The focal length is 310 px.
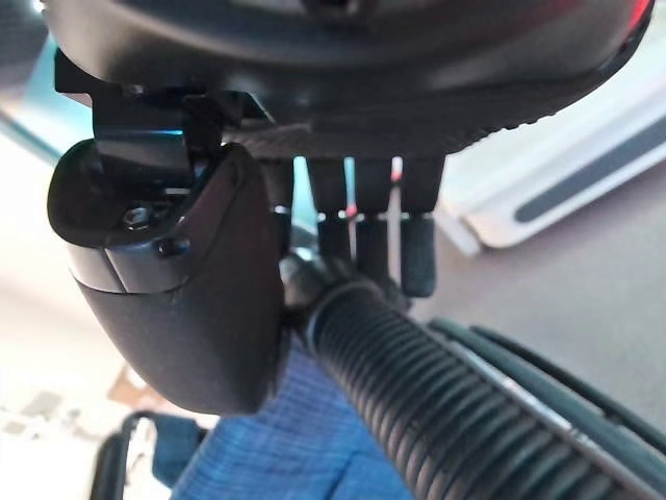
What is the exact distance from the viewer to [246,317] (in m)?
0.073

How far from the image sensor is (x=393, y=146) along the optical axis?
7.7cm

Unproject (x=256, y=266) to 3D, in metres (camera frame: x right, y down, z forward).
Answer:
(-0.017, 0.001, 0.072)

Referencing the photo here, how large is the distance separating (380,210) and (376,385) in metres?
0.083

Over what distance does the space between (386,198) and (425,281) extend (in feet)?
0.131

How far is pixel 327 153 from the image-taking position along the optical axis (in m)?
0.080

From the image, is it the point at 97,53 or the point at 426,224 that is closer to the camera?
the point at 97,53

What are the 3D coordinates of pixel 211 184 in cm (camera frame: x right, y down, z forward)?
(-2.2, -1.4, 5.7)

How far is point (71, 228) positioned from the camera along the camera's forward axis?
0.051 metres

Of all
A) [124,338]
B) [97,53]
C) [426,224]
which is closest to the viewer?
[97,53]

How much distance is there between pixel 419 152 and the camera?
0.082m

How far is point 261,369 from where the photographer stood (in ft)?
0.271

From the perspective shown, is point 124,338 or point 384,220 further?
point 384,220

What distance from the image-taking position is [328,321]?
85mm

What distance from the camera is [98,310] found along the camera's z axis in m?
0.060

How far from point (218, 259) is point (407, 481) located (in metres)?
0.054

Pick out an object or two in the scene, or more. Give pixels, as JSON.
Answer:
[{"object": "black ribbed push-handle", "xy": [447, 396]}]

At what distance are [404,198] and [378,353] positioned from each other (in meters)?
0.075
